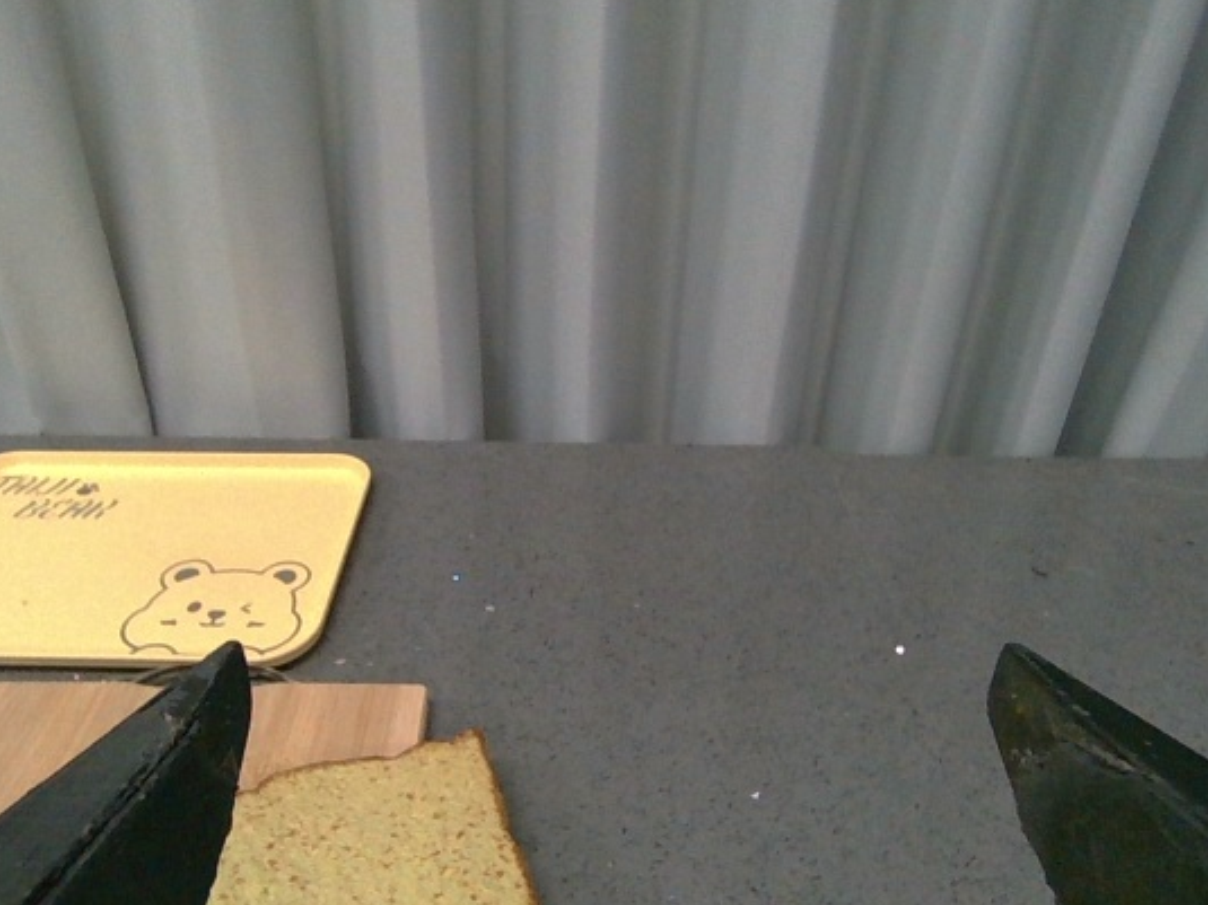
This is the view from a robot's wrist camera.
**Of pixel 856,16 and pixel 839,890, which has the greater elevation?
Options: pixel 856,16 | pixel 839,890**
pixel 856,16

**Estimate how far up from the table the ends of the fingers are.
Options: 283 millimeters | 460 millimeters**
283 millimeters

